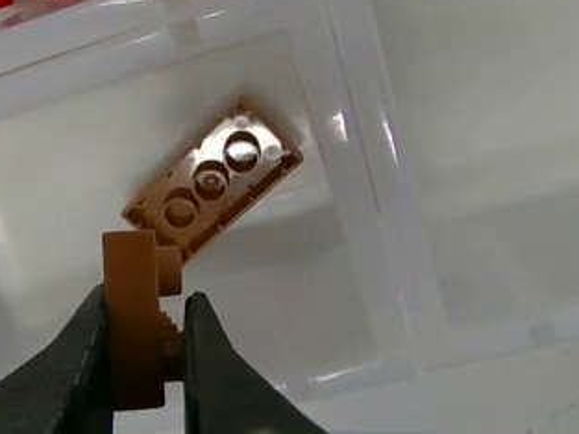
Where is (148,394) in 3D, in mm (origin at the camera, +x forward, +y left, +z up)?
(128, 25, -32)

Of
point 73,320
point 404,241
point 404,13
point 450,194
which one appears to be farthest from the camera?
point 450,194

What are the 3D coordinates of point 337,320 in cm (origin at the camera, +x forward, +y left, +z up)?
(23.4, -1.4, -3.3)

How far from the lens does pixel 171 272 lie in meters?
0.14

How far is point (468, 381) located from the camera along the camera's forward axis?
1.042ft

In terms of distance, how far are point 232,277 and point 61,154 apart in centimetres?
8.3

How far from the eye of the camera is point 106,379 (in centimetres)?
10.4

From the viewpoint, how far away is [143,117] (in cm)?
26.6

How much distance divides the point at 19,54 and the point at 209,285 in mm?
135

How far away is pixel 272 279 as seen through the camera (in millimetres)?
290

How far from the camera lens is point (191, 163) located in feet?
0.88

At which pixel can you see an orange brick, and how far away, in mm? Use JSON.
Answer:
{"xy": [215, 180], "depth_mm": 270}

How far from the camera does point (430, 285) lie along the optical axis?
212 mm

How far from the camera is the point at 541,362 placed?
1.034 feet

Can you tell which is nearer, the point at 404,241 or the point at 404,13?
the point at 404,241

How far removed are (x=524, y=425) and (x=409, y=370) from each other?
5.21 inches

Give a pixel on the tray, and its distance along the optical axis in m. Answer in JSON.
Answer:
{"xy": [319, 93], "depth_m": 0.188}

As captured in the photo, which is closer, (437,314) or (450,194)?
(437,314)

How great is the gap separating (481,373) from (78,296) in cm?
17.1
